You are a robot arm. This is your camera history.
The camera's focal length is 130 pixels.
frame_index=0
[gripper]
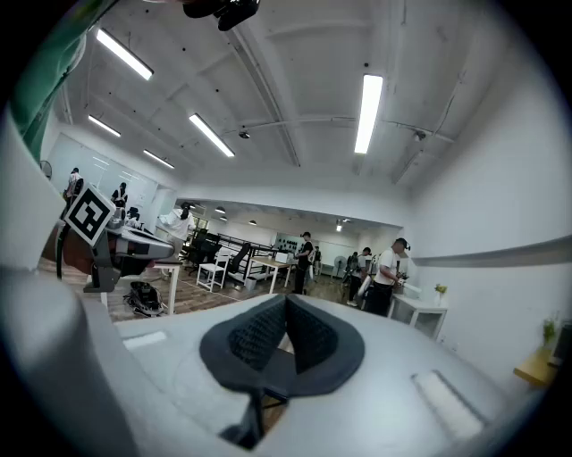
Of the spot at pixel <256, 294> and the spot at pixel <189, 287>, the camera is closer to the spot at pixel <189, 287>.
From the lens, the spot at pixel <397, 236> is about 2.78 metres away.
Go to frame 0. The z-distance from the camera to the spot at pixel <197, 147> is 3.59 metres.
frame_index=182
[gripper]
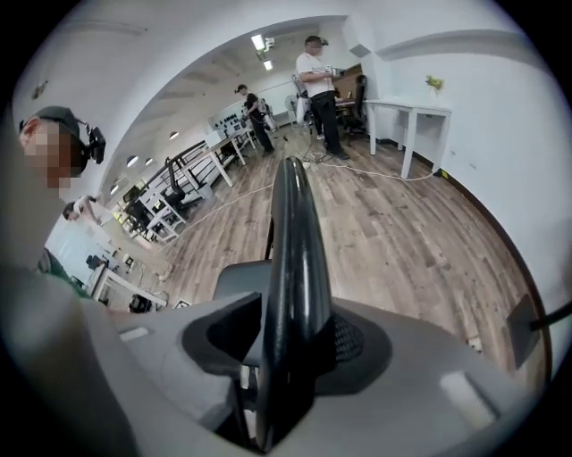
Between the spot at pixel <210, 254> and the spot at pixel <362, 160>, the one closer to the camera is the spot at pixel <210, 254>.
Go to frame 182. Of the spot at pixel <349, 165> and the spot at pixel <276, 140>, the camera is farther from the spot at pixel <276, 140>.
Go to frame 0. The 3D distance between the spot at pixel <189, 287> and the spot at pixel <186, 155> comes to 4.92 metres.
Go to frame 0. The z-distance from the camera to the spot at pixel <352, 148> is 2.48 metres.
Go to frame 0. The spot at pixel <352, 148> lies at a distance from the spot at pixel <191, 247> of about 4.45 metres.
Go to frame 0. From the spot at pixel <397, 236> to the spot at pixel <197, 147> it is 6.41 metres.
